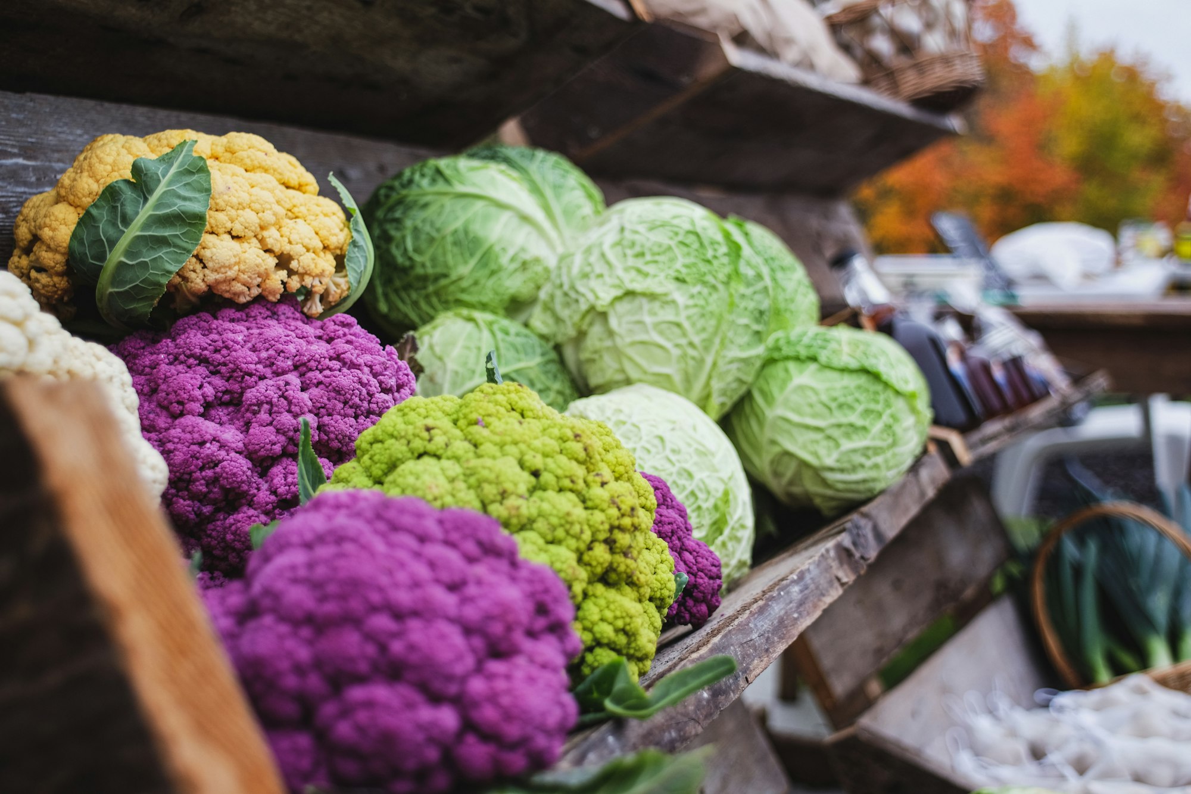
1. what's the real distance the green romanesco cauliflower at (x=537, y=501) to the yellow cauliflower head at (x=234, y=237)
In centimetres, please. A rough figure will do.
approx. 24 cm
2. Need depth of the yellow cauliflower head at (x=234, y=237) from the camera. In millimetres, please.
approx. 493 mm
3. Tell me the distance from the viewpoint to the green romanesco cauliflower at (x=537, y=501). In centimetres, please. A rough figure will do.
approx. 41 cm
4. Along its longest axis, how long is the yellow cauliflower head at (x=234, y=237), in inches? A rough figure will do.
approx. 7 in
